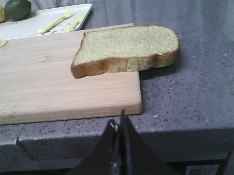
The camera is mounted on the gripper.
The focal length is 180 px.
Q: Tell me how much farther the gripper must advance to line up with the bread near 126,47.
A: 6 in.
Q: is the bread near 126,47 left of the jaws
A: No.
